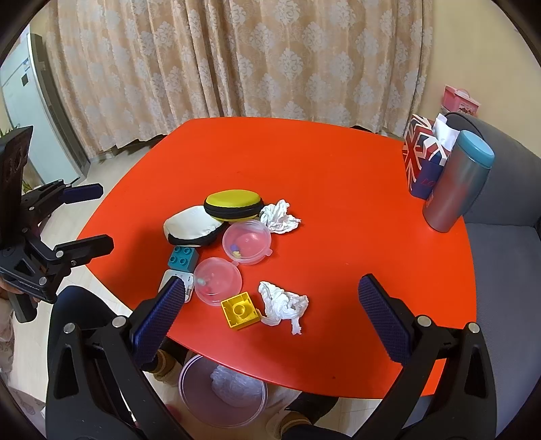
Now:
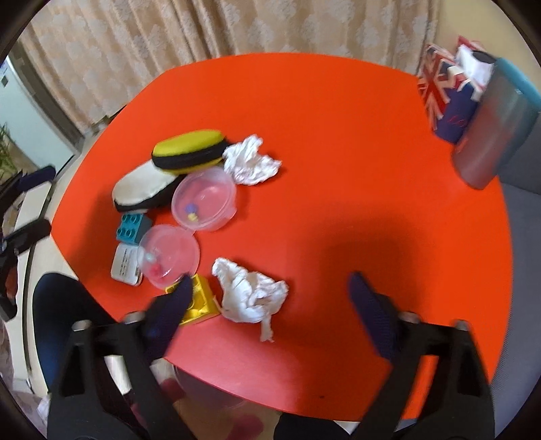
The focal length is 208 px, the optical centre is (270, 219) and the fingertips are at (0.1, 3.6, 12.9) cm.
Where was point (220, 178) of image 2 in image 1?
[258, 228]
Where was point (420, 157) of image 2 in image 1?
[398, 213]
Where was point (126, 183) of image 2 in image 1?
[177, 222]
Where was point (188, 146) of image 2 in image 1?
[236, 202]
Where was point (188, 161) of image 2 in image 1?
[238, 214]
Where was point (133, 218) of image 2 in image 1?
[186, 250]
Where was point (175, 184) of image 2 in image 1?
[223, 229]
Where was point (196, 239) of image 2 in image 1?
[239, 270]
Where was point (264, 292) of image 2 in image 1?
[297, 300]
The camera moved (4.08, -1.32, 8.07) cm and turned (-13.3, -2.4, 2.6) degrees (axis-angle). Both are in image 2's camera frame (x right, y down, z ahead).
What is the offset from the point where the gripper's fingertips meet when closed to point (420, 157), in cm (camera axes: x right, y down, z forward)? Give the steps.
Match in image 1: (398, 213)
Lens distortion: too large to triangulate
Estimated depth ≈ 18.3 cm
Right of the camera ≈ 16.9 cm
Down from the camera ≈ -6.9 cm
Offset = (right, down, depth) - fingertips = (16.9, -6.9, 18.3) - (0.1, 3.6, 12.9) = (16.8, -10.5, 5.4) cm
Would the fingertips close on that exact spot? no
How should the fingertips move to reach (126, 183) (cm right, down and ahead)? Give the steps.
Match in image 1: (177, 222)
Lens distortion: too large to triangulate
Estimated depth ≈ 18.8 cm
Right of the camera ≈ -16.0 cm
Down from the camera ≈ -3.9 cm
Offset = (right, down, depth) - fingertips = (-16.0, -3.9, 18.8) - (0.1, 3.6, 12.9) = (-16.1, -7.5, 5.9) cm
Would the fingertips close on that exact spot? no
